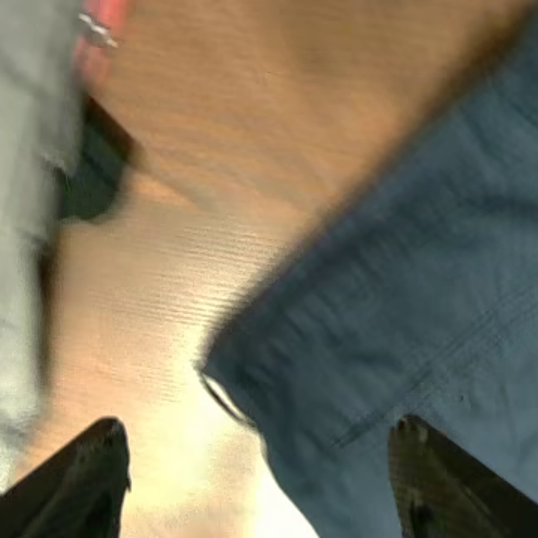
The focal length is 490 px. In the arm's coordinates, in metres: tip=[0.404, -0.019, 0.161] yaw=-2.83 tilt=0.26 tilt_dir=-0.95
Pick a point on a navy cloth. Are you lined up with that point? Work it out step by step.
Navy cloth: pixel (502, 305)
Going straight down, the gripper lands at: (283, 267)
Error right in the picture ~ 0.115 m
Error up in the picture ~ -0.017 m
Picture right, in the arm's axes = (cos(yaw), sin(yaw)) = (cos(-2.83), sin(-2.83)) = (-0.952, -0.307)
Picture up, in the arm's axes = (-sin(yaw), cos(yaw)) = (0.307, -0.952)
Move = error right * picture right + error up * picture up = 0.115 * (-0.952, -0.307) + (-0.017) * (0.307, -0.952) = (-0.115, -0.019) m
New position = tip + move = (0.404, -0.019) + (-0.115, -0.019) = (0.289, -0.038) m
Length of the move = sqrt((-0.115)**2 + (-0.019)**2) = 0.117 m
Lined up (within 0.02 m)? 0.117 >= 0.02, so no
